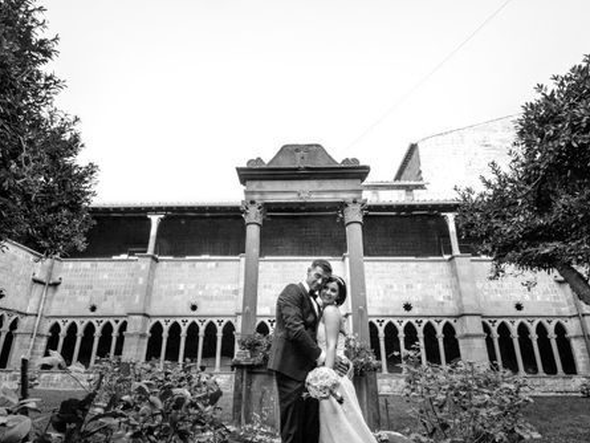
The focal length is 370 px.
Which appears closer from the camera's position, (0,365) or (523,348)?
(0,365)

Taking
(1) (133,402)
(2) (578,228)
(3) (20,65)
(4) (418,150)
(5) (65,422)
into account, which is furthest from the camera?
(4) (418,150)

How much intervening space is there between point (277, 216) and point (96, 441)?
16357mm

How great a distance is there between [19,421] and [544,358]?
20.2m

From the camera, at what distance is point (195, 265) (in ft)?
53.2

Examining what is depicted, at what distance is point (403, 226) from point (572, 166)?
10.3 m

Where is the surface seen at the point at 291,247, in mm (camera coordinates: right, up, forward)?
(-240, -1276, 17239)

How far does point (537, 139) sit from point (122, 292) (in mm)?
15372

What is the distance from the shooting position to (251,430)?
5.95 metres

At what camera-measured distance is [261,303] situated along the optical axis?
50.5 feet

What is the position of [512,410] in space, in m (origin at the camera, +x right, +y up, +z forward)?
(1.91, -1.68, 3.25)

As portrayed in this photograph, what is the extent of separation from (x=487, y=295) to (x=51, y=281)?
61.8 feet

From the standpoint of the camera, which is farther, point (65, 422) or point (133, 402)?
point (133, 402)

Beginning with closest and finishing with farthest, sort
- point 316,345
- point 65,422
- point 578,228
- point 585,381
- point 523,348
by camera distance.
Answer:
point 65,422, point 316,345, point 578,228, point 585,381, point 523,348

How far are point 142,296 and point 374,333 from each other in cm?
1034

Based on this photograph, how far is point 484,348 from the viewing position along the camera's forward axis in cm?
1448

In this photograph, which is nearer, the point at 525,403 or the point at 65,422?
the point at 65,422

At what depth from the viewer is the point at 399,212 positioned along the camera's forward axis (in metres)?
17.1

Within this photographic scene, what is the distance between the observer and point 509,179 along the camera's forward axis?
9497 millimetres

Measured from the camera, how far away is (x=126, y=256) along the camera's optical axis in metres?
16.5

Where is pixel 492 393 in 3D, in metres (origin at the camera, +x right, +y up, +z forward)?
(1.69, -1.49, 3.17)

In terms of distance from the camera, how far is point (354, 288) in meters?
8.50

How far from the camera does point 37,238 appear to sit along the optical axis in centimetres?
826
